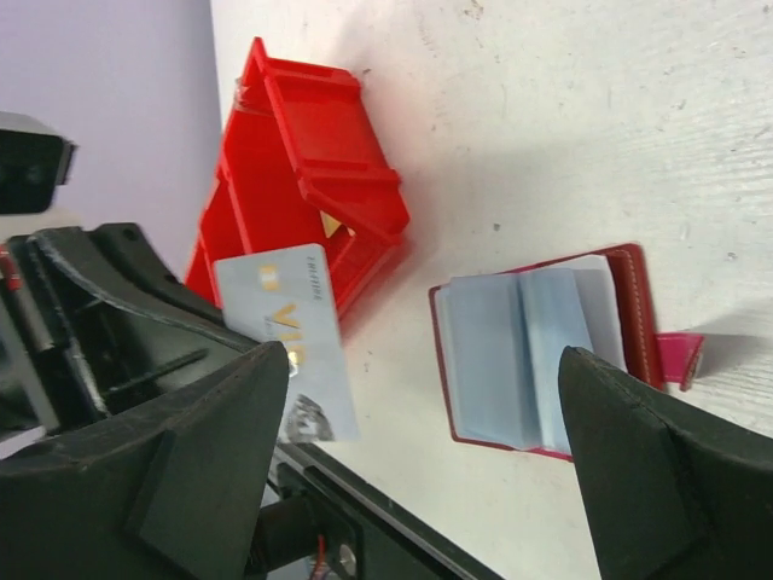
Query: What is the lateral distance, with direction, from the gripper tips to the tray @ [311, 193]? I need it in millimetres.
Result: 72 mm to the left
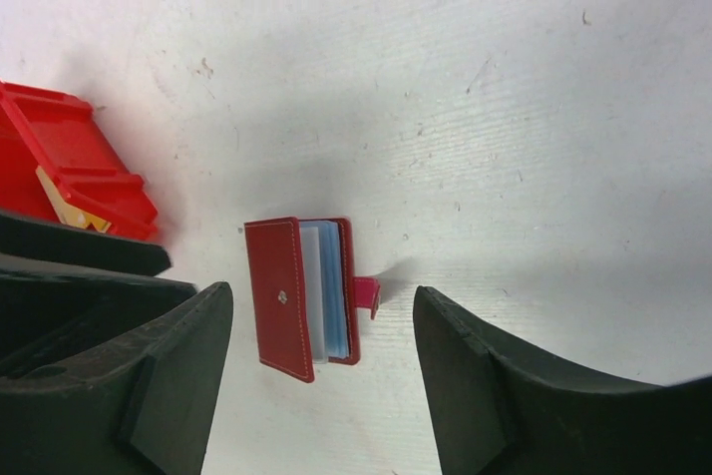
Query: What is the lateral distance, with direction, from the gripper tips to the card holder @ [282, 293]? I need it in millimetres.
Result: 28 mm to the left
